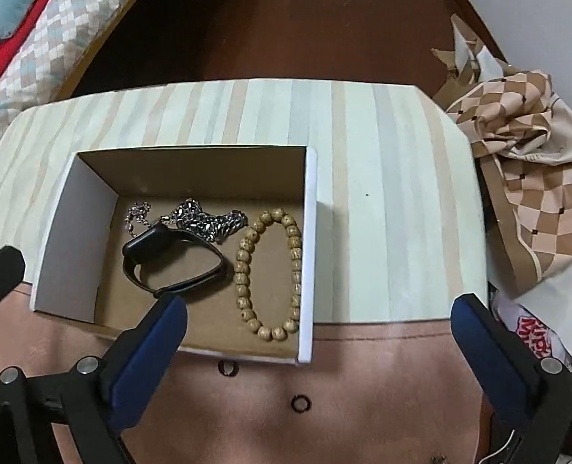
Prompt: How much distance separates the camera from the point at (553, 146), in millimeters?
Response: About 473 millimeters from the camera.

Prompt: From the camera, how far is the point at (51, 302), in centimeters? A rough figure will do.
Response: The depth is 18 centimeters.

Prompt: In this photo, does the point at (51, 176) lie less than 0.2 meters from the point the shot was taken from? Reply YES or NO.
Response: NO

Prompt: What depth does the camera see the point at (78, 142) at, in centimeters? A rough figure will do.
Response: It's roughly 29 centimeters from the lens.

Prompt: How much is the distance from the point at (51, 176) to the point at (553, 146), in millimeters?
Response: I'd say 826 millimeters.

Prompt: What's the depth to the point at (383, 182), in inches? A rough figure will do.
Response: The camera is 10 inches from the point at (383, 182).

